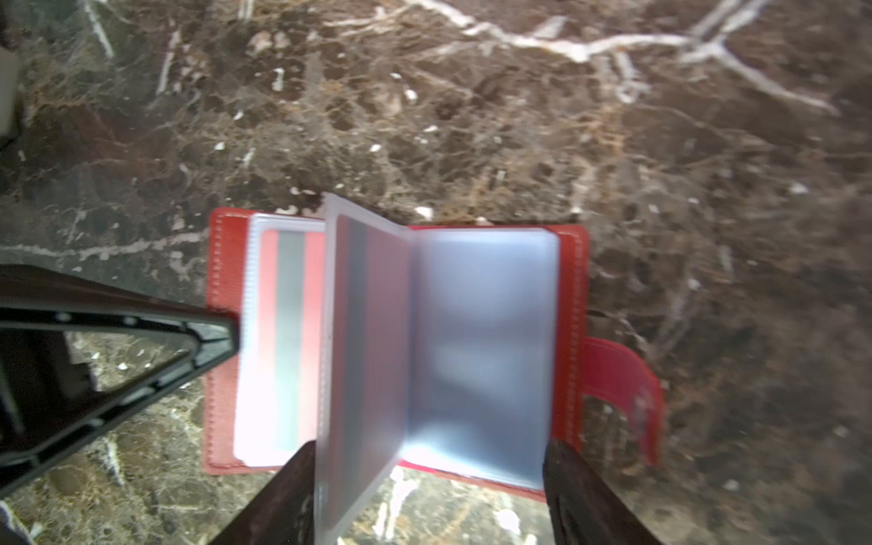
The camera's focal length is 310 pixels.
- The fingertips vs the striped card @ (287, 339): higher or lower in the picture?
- lower
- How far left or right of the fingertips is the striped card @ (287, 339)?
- left by 6.0 cm
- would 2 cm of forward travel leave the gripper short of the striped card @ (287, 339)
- yes
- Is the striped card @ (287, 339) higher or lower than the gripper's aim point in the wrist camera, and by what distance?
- up by 0.9 cm
